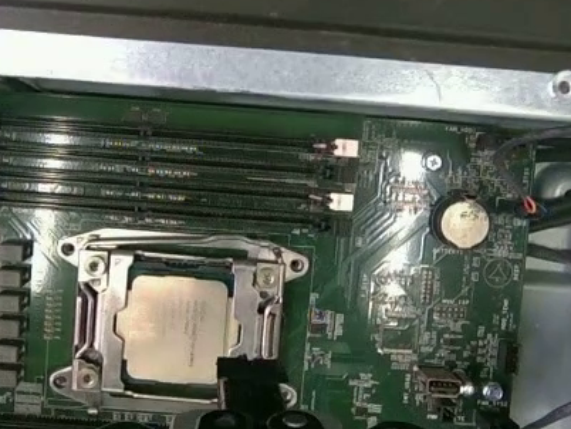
1. If y grows downward from the top of the photo, does the cpu have a bigger y than the coin battery at <459, 222>?
1. yes
2. no
1
2. If I pad the canvas so the coin battery at <459, 222> ends up centred, which side needs no padding, right or left?
1. left
2. right
1
3. Would the coin battery at <459, 222> be in the half of this photo touching the neighbouring image if the neighbour went on the right?
1. yes
2. no
1
4. Imagine arms parked at each side of the frame. Which arm, left or right, would need to stretch less to reach the metal-framed motherboard socket?
1. left
2. right
1
